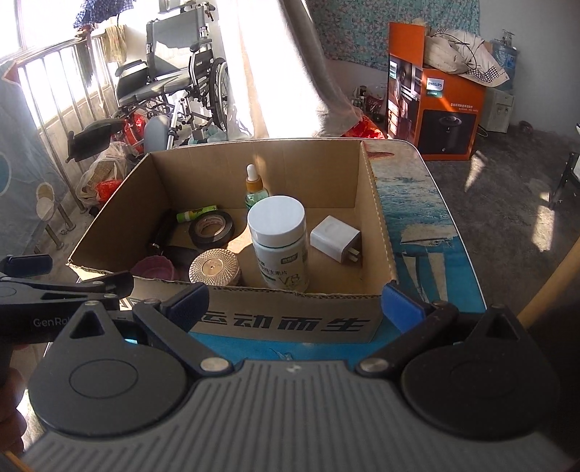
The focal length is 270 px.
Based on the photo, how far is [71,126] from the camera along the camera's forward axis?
118.2 centimetres

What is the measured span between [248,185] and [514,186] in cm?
161.6

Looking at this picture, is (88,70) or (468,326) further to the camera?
(88,70)

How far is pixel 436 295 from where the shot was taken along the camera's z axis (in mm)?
290

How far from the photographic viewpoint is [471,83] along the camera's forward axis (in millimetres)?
1050

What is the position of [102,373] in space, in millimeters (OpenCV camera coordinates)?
(-44, 35, 43)

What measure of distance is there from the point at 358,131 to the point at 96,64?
183.7 centimetres

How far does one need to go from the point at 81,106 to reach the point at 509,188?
2682 millimetres

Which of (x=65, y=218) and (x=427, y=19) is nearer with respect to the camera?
(x=65, y=218)

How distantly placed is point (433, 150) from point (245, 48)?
3.676 feet

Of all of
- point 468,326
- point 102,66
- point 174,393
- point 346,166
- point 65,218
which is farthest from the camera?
point 102,66

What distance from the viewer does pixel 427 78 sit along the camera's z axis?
1.073 metres

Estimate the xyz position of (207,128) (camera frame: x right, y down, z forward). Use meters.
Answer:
(-0.470, -0.503, 1.373)

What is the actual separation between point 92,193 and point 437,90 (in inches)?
77.71

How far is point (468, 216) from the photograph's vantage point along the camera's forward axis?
3.482ft

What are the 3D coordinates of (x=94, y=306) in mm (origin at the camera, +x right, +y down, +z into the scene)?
(-68, 29, 70)

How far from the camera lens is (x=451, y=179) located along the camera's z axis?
4.150ft

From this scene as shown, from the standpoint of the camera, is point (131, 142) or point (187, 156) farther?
point (131, 142)

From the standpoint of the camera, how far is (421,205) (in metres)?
0.409

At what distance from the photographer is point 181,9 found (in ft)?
4.309

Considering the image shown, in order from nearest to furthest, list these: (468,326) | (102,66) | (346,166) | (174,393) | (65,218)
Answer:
(174,393), (468,326), (346,166), (65,218), (102,66)

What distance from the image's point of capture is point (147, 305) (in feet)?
0.263

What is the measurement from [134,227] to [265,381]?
1.171ft
